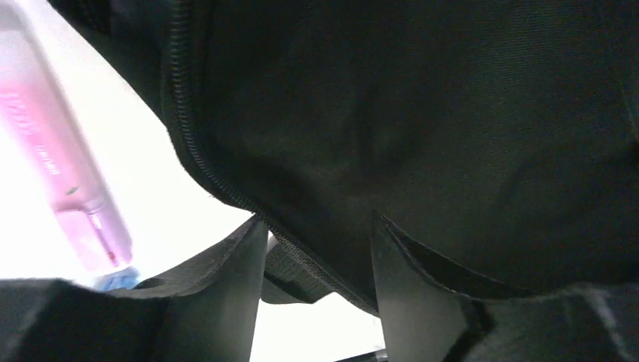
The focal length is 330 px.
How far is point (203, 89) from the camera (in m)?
0.11
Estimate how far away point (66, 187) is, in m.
0.16
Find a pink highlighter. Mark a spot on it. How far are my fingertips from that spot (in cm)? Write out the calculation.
Where the fingertips would meet: pixel (318, 218), depth ~ 14.9 cm
Pink highlighter: pixel (36, 118), depth ~ 14.0 cm
Forward = object depth - fingertip depth = 14.0 - 14.9 = -0.9 cm
Right of the fingertips ~ -12.3 cm
Down from the fingertips ~ -4.4 cm
Total distance = sqrt(forward**2 + right**2 + down**2) = sqrt((-0.9)**2 + (-12.3)**2 + (-4.4)**2) = 13.1 cm
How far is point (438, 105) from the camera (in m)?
0.15
